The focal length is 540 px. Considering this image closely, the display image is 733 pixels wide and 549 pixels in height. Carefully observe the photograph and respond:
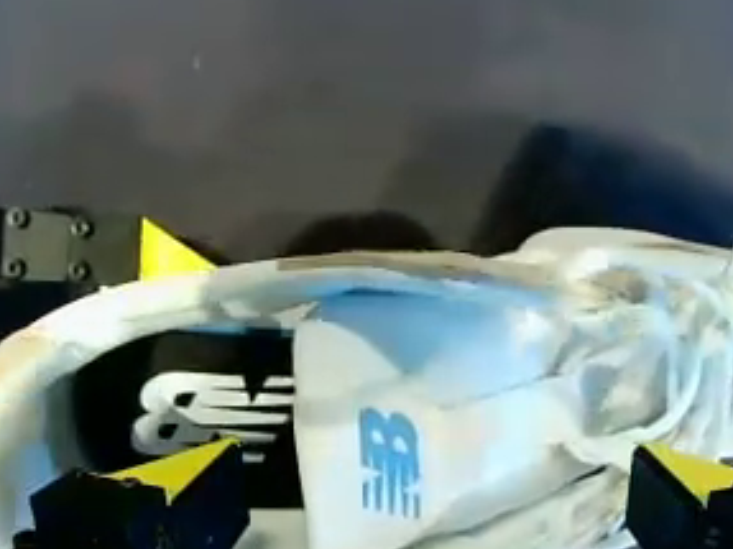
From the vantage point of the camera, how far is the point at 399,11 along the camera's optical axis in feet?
0.697

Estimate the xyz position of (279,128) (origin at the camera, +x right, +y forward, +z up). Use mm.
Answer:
(-35, 206, 57)

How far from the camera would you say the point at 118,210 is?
0.652 ft

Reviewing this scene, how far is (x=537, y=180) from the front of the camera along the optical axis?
0.215m

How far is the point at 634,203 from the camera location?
0.719 feet

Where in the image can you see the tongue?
[381, 455]

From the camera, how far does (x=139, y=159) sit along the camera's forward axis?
0.657ft

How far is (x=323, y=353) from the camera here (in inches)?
4.78

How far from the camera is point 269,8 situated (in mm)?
207

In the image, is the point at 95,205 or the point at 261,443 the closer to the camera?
the point at 261,443

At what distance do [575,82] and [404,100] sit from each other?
8.0 centimetres

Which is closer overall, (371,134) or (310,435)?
(310,435)

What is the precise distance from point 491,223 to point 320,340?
115 mm

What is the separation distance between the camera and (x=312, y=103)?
0.681 feet

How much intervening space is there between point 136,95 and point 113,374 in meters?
0.114

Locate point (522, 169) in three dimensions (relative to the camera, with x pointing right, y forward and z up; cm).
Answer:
(6.4, 21.5, 4.4)

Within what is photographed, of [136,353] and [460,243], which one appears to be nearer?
[136,353]

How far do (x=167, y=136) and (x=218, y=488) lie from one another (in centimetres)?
15.0
